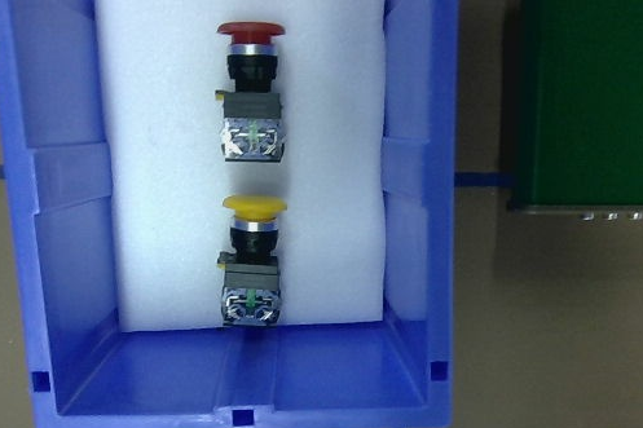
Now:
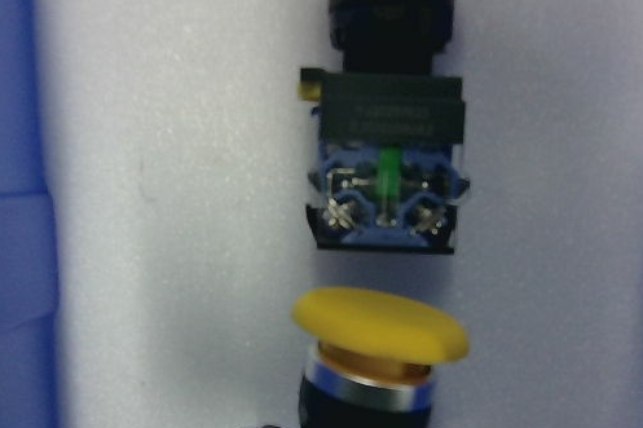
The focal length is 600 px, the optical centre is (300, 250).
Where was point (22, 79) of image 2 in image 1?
[97, 91]
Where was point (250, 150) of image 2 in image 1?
[198, 121]
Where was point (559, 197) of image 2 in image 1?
[335, 140]
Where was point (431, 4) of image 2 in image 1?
[265, 65]
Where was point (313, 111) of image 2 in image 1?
[222, 106]
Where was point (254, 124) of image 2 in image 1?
[199, 110]
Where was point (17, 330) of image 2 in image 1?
[100, 200]
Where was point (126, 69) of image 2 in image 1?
[141, 85]
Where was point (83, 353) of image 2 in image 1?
[125, 215]
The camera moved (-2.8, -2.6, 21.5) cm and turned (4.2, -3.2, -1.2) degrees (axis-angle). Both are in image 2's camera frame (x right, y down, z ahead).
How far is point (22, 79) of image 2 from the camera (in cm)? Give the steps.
Same point in image 1: (97, 91)
Lens distortion: small
Corrected for the turn = (97, 91) rotated by (-4.2, 3.2, 1.2) degrees = (139, 136)
Disparity in x = 139 - 22 = 117 px
Pixels from centre = 139 - 300 = -161 px
Depth = (focal length * move right - pixels from centre * move ahead) / disparity = (600 * (-2.8) - (-161) * 21.5) / 117 = (-1680 - (-3461.5)) / 117 = 1781.5 / 117 = 15.2 cm
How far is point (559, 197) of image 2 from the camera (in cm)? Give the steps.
Same point in image 1: (335, 140)
Lens distortion: small
Corrected for the turn = (335, 140) rotated by (-4.2, 3.2, 1.2) degrees = (370, 186)
Disparity in x = 370 - 559 = -189 px
Pixels from centre = 370 - 300 = 70 px
Depth = (focal length * move right - pixels from centre * move ahead) / disparity = (600 * (-2.8) - 70 * 21.5) / (-189) = (-1680 - 1505) / (-189) = -3185 / (-189) = 16.9 cm
